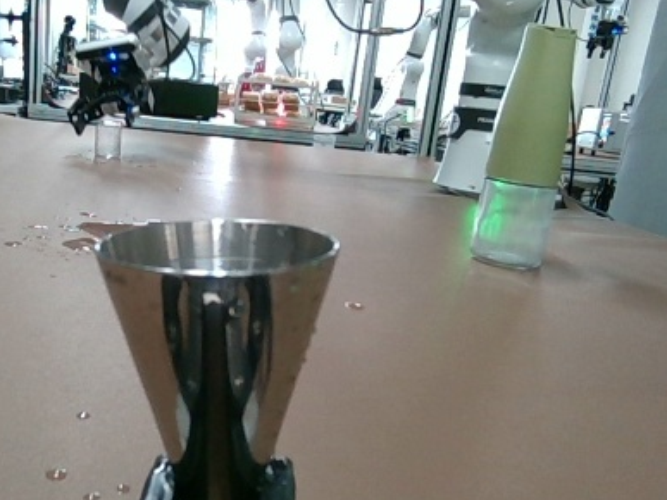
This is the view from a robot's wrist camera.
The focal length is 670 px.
| depth of the surface at (142, 168) (centimetres) | 103.5 |
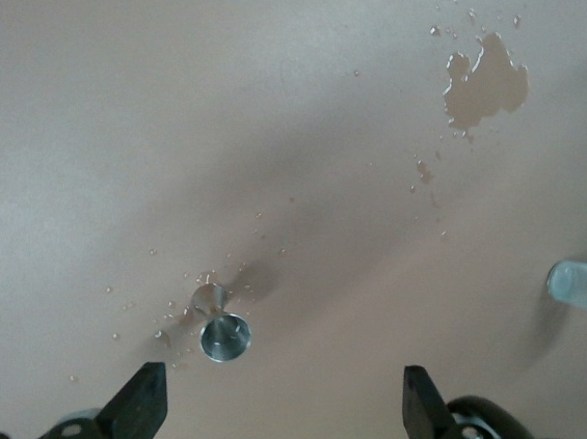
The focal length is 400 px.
| depth of the surface at (7, 160) (centimetres) | 40.4 |
